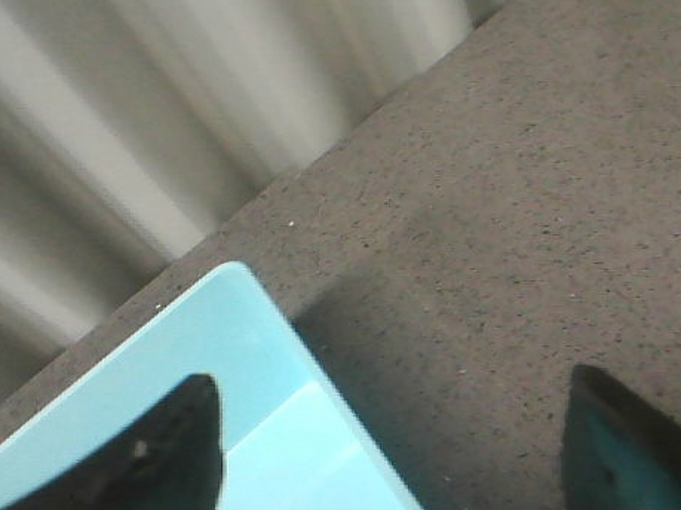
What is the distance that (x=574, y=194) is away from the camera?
41.8 centimetres

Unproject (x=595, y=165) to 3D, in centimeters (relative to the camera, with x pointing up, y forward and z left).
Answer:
(5.3, 42.4, -15.1)

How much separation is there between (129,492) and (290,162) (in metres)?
0.488

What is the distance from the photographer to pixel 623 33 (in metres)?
0.481

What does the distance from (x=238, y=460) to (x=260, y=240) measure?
0.167 meters

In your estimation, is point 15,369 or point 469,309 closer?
point 469,309

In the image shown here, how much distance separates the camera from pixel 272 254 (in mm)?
502

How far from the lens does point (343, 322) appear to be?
436mm

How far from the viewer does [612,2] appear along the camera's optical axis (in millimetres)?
506

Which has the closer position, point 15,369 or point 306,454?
point 306,454

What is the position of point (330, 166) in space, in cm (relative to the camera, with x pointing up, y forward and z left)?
(6.4, 53.3, 0.7)

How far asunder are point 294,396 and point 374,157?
7.44 inches

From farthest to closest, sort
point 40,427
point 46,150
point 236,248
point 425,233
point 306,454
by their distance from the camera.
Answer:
point 236,248, point 46,150, point 425,233, point 306,454, point 40,427

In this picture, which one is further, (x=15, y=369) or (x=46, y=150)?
(x=15, y=369)

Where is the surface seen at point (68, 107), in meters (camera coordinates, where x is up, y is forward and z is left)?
(0.090, 0.457, 0.164)

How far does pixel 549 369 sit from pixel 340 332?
128 millimetres

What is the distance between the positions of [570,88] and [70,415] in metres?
0.353

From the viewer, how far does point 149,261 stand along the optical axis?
1.821 ft

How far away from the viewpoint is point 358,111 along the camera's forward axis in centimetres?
55.5

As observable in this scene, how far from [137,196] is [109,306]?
0.291ft

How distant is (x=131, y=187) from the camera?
0.506m

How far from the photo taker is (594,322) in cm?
36.3

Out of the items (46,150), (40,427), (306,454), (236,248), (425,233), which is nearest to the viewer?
(40,427)
